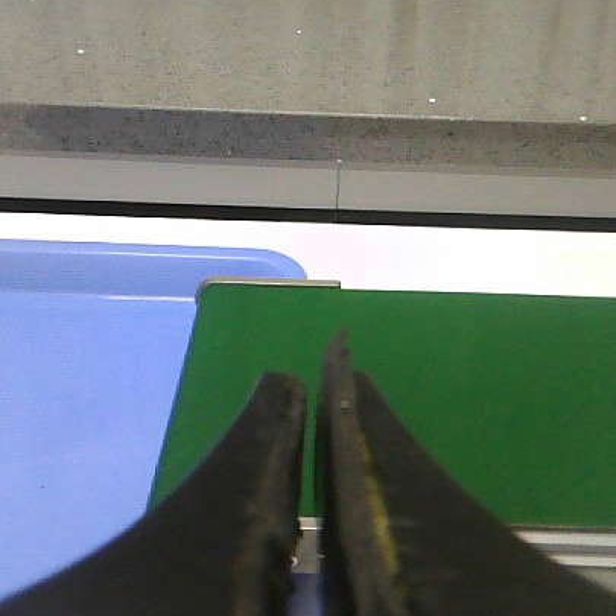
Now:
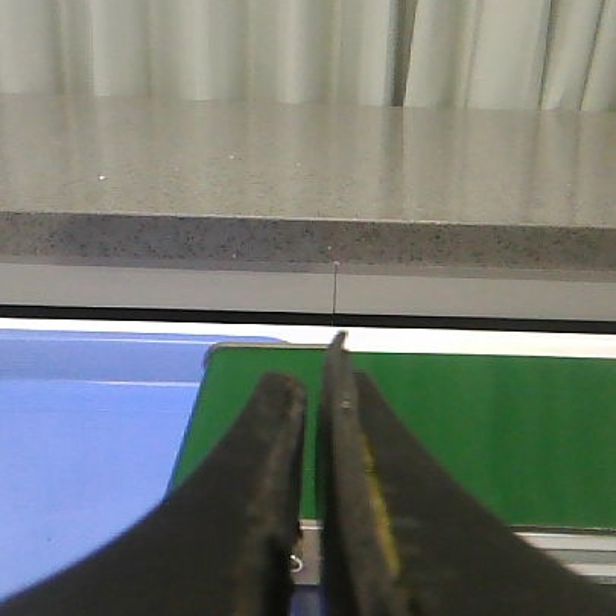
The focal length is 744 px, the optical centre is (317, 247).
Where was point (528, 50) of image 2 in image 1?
out of view
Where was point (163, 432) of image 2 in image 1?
[157, 358]
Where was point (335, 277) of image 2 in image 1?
[338, 173]
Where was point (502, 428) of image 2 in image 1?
[510, 393]
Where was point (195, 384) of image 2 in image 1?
[190, 298]
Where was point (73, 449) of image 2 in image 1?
[65, 378]
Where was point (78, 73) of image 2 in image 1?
out of view
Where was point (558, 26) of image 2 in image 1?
out of view
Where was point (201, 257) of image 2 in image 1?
[193, 153]
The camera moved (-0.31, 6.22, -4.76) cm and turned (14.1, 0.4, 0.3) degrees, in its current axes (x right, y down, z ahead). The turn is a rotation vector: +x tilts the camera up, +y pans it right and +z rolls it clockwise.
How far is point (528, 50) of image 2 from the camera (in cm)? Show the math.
Same point in image 1: out of view, so can't triangulate
Estimated depth: about 113.7 cm
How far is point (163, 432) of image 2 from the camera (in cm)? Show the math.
Same point in image 1: (157, 358)
Lens distortion: small
Without the rotation = (157, 358) rotated by (-14.1, -0.4, -0.3) degrees = (141, 558)
Parallax in y = 558 - 432 = 126 px
Pixels from centre = 558 - 247 = 311 px
Depth = (focal length * move down - pixels from centre * move ahead) / parallax = (744 * 6.22 - 311 * (-4.76)) / 126 = (4627.68 - (-1480.36)) / 126 = 6108.04 / 126 = 48.5 cm
